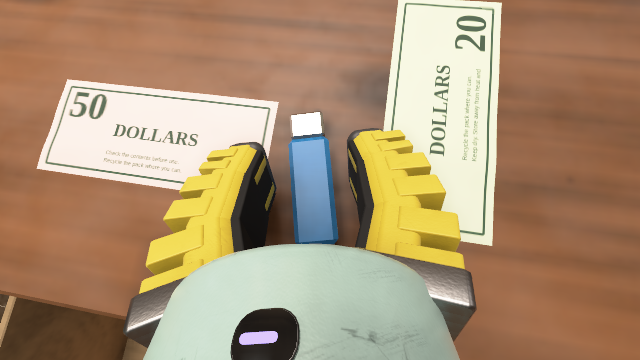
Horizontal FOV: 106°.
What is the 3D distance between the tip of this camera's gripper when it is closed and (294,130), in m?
0.038

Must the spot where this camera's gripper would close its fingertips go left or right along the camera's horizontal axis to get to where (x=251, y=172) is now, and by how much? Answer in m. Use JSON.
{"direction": "left", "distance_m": 0.023}

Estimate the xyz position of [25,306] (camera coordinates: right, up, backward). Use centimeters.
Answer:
(-27.4, -11.8, -22.6)

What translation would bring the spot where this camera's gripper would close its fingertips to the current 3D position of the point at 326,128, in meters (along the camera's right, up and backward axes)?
(0.009, 0.030, -0.036)

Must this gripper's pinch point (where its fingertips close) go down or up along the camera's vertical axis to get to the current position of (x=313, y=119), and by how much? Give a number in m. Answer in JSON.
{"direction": "up", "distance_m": 0.033}

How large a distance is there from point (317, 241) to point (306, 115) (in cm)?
7.3

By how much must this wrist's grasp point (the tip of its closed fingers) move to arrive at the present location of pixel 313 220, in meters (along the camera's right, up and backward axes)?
(0.002, -0.025, -0.015)

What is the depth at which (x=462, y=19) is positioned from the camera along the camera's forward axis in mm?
159

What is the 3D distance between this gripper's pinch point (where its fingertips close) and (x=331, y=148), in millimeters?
39

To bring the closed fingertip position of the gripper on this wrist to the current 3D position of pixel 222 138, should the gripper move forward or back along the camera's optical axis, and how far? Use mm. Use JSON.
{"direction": "forward", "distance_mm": 39}

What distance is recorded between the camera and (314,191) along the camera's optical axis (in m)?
0.136

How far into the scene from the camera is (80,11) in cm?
18.4

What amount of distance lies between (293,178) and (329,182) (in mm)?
21

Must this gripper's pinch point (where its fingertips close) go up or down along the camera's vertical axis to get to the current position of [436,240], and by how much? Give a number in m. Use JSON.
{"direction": "down", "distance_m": 0.019}

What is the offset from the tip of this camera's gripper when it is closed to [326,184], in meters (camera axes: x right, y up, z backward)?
(0.009, -0.005, -0.018)

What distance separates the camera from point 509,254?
0.439 feet

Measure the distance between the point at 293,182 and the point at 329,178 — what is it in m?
0.021

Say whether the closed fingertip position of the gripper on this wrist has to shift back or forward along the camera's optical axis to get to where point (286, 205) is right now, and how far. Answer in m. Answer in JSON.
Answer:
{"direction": "forward", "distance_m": 0.029}

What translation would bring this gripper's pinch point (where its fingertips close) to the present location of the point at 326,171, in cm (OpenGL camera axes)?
(0.9, 0.2, -1.9)

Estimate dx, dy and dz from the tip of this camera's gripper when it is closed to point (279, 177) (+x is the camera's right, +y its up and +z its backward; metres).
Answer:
(-0.020, -0.001, -0.033)
